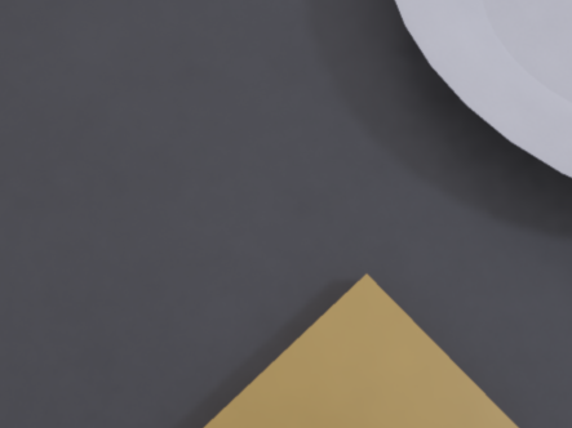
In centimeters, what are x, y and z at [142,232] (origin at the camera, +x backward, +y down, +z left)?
(-13.0, 0.5, 3.8)

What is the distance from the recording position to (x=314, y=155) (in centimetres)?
14.1

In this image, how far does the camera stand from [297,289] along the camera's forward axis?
12.6cm

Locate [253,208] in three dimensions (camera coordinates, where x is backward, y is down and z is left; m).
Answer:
(-0.134, -0.002, 0.009)

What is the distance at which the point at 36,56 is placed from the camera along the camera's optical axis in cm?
14.8

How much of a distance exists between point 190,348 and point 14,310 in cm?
4.4

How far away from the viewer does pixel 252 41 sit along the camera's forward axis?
15.4 centimetres

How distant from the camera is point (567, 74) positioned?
0.151 m

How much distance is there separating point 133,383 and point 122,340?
1.0cm

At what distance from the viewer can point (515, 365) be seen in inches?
4.82

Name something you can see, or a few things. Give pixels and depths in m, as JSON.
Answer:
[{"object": "plate", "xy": [564, 30], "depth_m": 0.158}]

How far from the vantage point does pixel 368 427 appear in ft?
0.359

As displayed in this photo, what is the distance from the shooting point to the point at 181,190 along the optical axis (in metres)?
0.135

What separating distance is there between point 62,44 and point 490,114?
12.5cm
